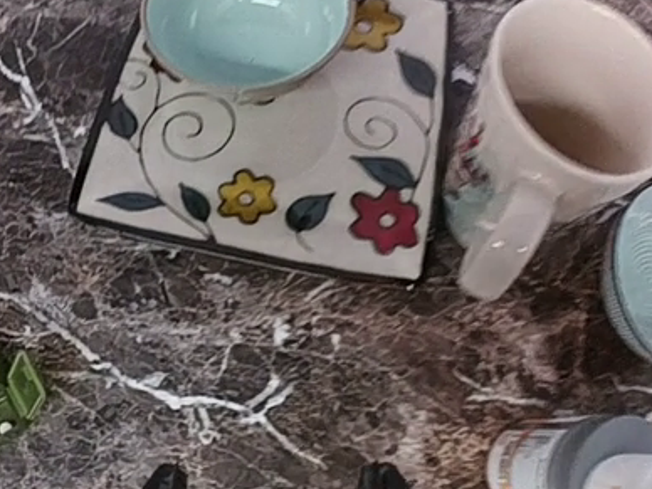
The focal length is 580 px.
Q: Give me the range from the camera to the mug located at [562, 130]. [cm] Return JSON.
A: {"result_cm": 29.7}
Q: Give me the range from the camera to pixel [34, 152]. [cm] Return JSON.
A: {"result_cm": 33.9}
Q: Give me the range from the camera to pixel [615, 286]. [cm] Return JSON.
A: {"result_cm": 27.5}
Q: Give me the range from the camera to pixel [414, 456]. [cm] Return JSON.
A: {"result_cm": 30.1}
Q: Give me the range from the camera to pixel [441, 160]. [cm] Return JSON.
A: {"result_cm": 33.5}
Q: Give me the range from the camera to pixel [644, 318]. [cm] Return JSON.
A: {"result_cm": 31.1}
